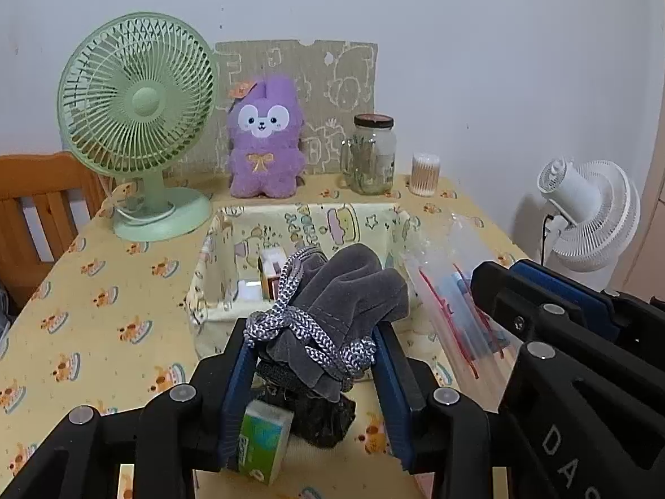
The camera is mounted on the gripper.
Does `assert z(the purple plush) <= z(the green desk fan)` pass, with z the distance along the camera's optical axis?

no

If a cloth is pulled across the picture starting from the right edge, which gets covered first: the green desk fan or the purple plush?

the purple plush

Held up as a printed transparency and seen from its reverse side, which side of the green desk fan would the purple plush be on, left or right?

left

